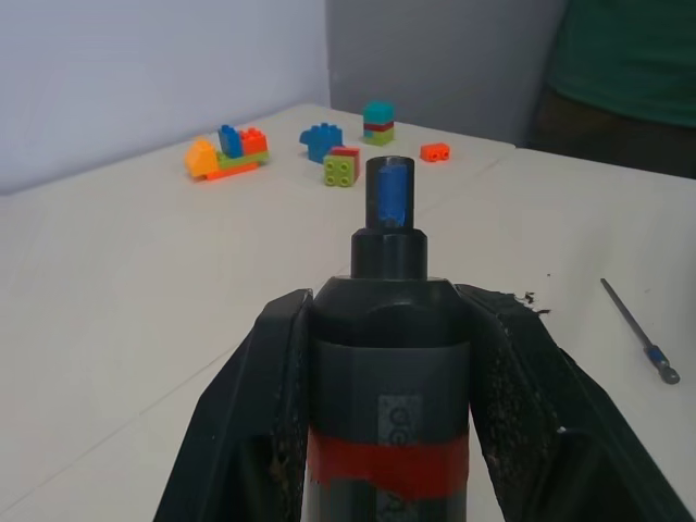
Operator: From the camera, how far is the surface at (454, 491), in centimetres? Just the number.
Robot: 8.1
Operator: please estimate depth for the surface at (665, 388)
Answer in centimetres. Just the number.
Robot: 24.3
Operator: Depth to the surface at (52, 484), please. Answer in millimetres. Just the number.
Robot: 210
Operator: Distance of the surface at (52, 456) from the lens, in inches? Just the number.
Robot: 8.8
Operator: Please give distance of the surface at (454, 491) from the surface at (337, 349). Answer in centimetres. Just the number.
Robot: 3.5
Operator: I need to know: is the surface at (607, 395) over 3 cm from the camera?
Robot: Yes.
